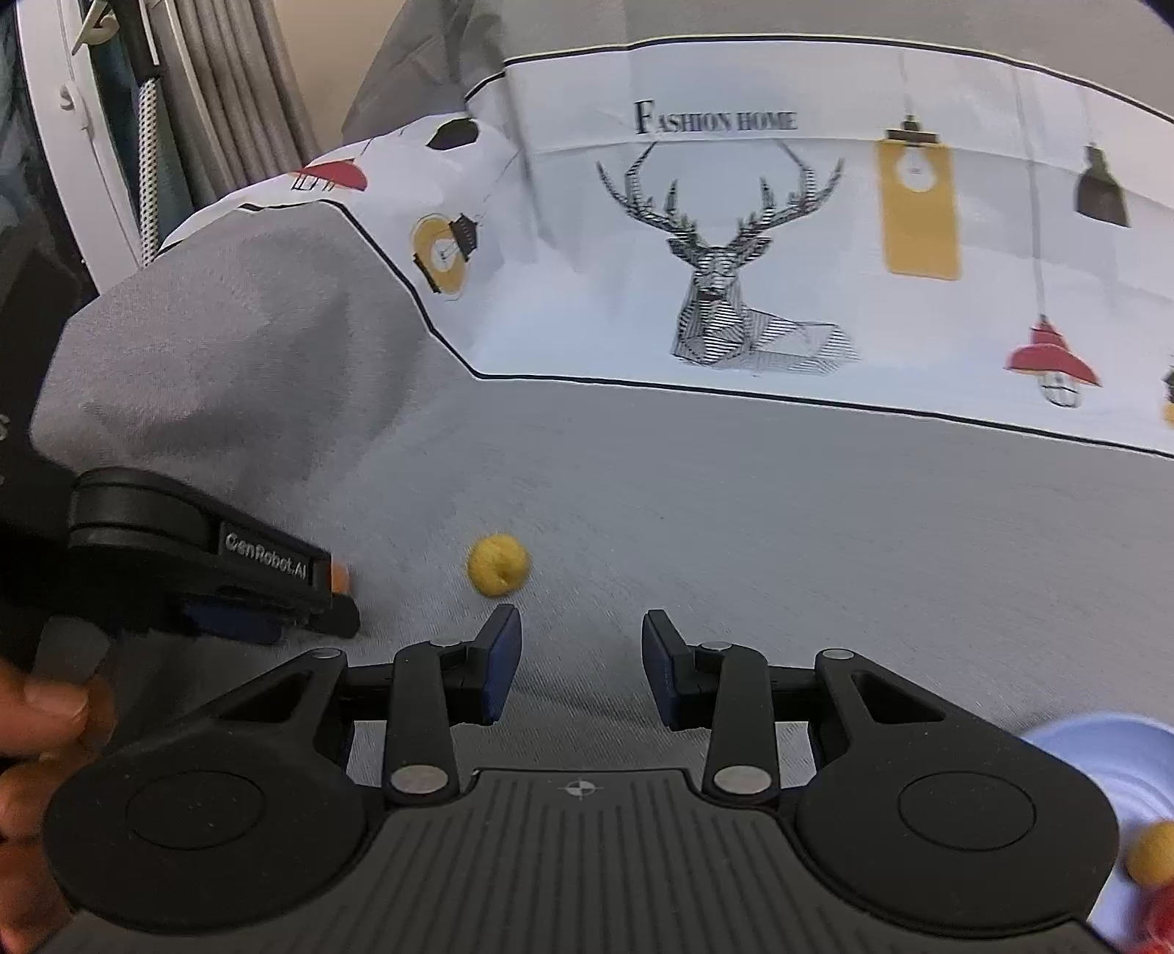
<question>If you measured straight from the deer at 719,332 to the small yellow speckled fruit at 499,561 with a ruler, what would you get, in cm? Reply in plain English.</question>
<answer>The small yellow speckled fruit at 499,561 lies at a distance from the deer at 719,332 of about 22.8 cm.</answer>
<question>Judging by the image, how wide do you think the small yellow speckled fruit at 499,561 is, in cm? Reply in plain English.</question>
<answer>The small yellow speckled fruit at 499,561 is roughly 2.8 cm across.</answer>
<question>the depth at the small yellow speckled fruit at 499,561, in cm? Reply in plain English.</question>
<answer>The distance from the camera to the small yellow speckled fruit at 499,561 is 23.4 cm.</answer>
